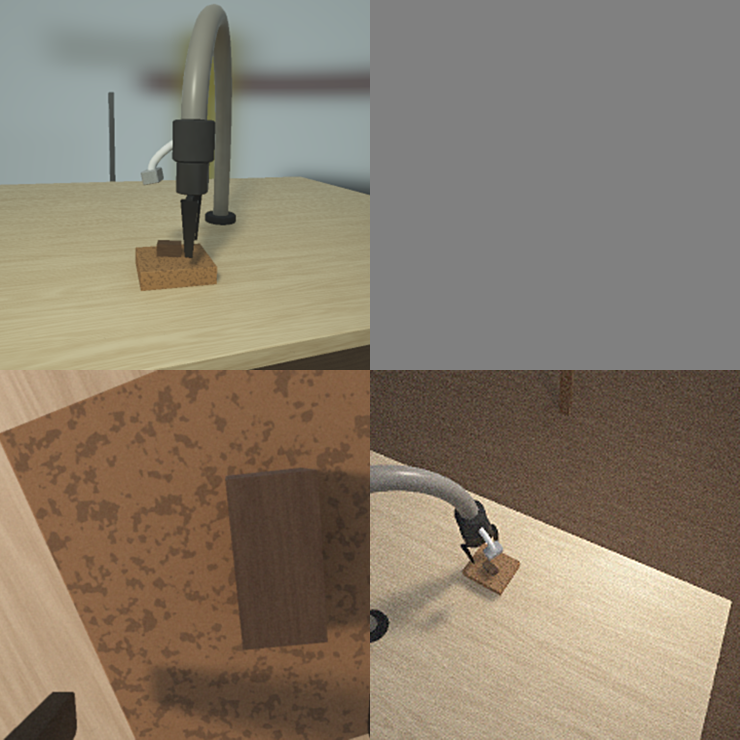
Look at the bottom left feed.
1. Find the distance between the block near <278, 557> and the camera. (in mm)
113 mm.
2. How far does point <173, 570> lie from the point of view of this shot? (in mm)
Roughly 141 mm from the viewpoint.
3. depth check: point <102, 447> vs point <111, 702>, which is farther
Point <111, 702> is deeper.
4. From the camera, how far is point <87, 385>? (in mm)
Looks like 165 mm.
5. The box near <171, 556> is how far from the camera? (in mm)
Around 140 mm.
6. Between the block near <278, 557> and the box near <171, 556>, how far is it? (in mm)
It comes to 39 mm.
